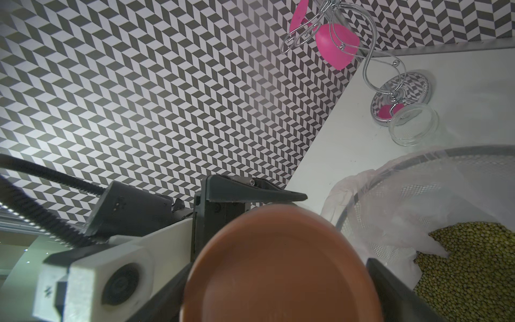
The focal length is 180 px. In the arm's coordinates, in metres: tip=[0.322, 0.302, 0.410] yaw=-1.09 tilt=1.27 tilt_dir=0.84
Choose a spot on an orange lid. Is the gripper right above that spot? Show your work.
Orange lid: pixel (278, 264)
Where the gripper would land: (277, 271)
Gap right in the image ≈ 0.017 m
Gap up in the image ≈ -0.001 m
Image right, in the arm's axes = (cos(yaw), sin(yaw)) = (cos(-1.09), sin(-1.09)) = (0.462, -0.887)
Image up, in the arm's axes = (-sin(yaw), cos(yaw)) = (0.887, 0.462)
Move = gap right · image right + gap up · image up = 0.017 · (0.462, -0.887) + (-0.001) · (0.887, 0.462) = (0.007, -0.016) m
Target = tip + move = (0.322, 0.302) + (0.007, -0.016) = (0.329, 0.286) m
Distance to move = √(0.007² + (-0.016)²) = 0.017 m
Lined up (within 0.02 m)? 0.017 < 0.02, so yes
